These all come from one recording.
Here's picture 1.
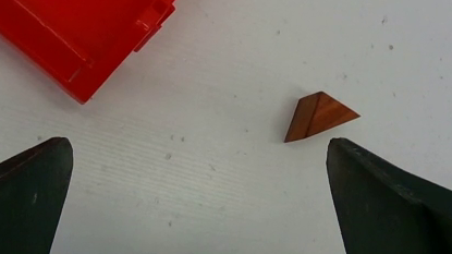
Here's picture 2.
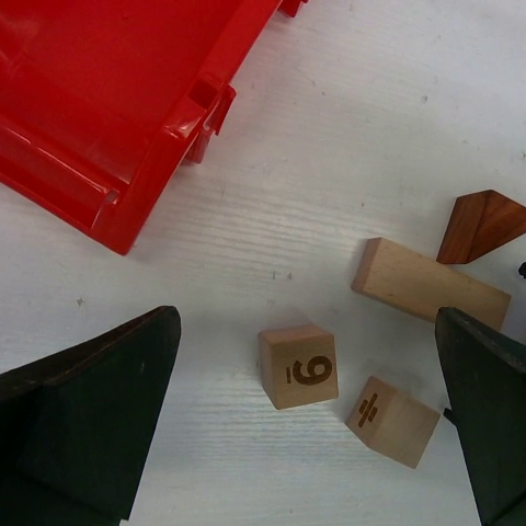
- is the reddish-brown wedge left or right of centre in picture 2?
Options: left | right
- right
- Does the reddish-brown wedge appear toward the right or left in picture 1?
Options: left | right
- right
